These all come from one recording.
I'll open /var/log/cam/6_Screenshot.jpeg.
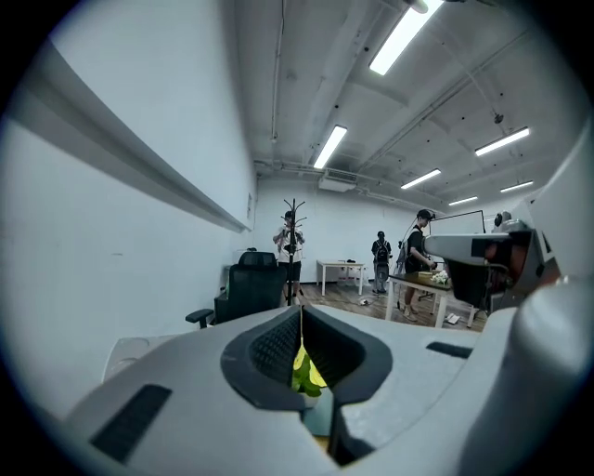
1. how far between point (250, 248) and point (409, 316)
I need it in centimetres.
Roughly 374 cm in a straight line.
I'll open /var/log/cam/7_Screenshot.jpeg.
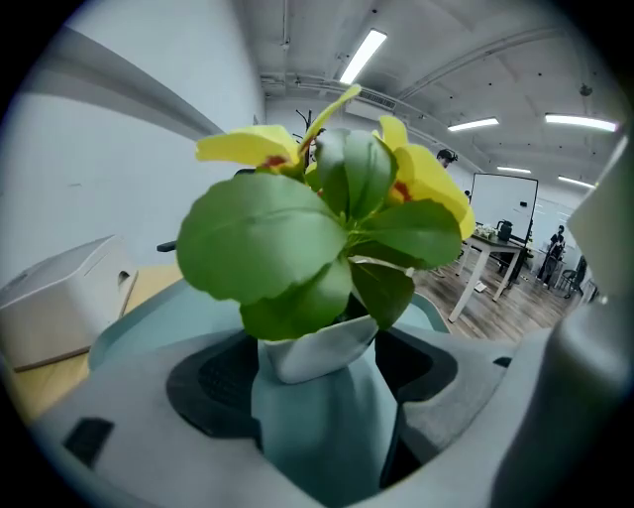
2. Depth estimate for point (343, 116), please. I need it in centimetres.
Point (343, 116) sits about 288 cm away.
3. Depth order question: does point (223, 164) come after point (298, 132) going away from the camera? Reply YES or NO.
NO
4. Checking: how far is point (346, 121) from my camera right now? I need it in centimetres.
It's about 294 cm away.
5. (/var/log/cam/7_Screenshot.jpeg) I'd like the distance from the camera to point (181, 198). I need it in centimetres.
Point (181, 198) sits about 91 cm away.
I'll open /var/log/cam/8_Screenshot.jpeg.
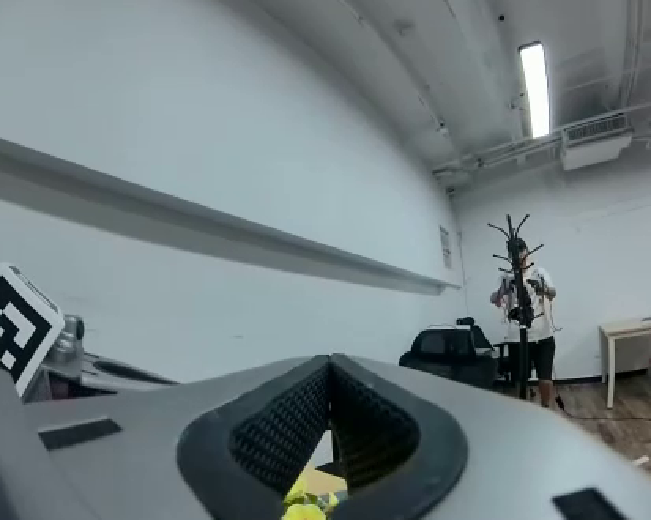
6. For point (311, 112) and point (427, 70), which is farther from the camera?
Point (427, 70) lies farther out.
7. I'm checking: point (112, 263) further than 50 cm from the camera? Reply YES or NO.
YES
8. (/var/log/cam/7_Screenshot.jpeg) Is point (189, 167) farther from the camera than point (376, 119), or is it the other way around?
Point (376, 119) is farther.
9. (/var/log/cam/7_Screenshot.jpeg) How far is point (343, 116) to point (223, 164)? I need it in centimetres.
Approximately 312 cm.
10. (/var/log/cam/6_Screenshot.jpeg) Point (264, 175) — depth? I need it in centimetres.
I'd estimate 390 cm.
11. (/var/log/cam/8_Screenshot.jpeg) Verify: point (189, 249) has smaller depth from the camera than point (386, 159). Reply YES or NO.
YES
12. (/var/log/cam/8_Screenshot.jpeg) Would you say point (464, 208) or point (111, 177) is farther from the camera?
It would be point (464, 208).
